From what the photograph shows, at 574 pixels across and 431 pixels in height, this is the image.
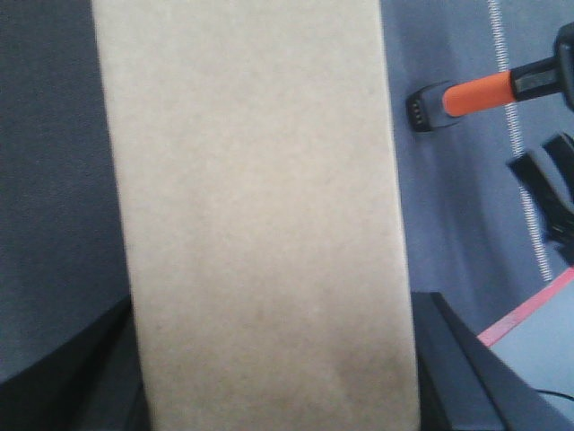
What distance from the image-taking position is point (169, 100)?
0.079 meters

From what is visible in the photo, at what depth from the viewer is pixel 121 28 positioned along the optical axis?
0.078 meters

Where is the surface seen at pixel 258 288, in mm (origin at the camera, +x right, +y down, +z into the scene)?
(-3, 16, 78)

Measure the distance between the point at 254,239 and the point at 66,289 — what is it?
8.80 inches

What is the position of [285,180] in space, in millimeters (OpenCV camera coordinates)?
(2, -3, 79)

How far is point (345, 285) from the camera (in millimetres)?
78

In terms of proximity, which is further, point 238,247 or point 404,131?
point 404,131

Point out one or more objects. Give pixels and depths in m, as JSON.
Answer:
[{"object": "package", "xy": [252, 206], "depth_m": 0.079}]

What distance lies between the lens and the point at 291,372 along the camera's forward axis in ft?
0.254

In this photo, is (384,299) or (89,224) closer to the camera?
(384,299)

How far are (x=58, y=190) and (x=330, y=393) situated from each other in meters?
0.233

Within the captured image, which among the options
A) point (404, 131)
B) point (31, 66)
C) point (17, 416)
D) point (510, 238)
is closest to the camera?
point (17, 416)

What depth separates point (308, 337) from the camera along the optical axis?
0.078 m

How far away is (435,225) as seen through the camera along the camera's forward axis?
0.488 m

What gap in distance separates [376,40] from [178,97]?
0.036 metres

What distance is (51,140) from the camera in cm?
26.2

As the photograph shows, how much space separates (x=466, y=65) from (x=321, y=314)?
0.548m

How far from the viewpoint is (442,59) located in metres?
0.515
